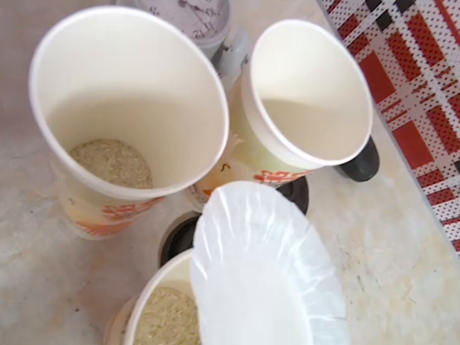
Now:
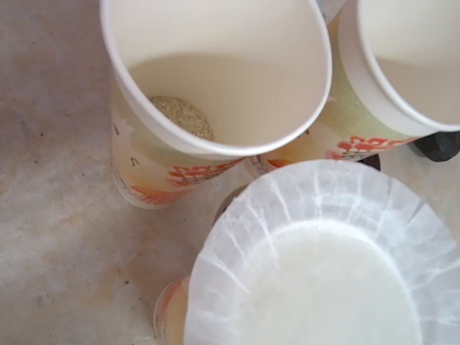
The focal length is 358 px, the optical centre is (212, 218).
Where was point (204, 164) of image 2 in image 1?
[130, 203]
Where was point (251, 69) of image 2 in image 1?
[172, 119]
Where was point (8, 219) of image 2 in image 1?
out of view
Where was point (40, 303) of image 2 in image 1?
out of view
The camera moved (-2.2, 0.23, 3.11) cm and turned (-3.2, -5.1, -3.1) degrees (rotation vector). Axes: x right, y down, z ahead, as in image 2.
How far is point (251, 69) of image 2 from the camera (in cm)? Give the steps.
Same point in image 1: (172, 119)
Lens distortion: small, but non-square pixels can throw off triangulation
Depth ≈ 18.5 cm
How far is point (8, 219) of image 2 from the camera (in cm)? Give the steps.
Same point in image 1: out of view, so can't triangulate
Depth ≈ 24.8 cm
